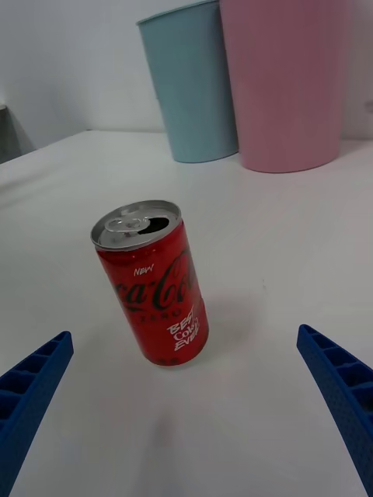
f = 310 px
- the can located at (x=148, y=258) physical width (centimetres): 4.8
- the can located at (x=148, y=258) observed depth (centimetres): 15.6
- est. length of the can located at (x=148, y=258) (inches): 4.3
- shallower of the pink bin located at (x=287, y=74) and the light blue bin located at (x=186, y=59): pink bin
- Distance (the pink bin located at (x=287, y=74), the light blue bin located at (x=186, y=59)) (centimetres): 16.3
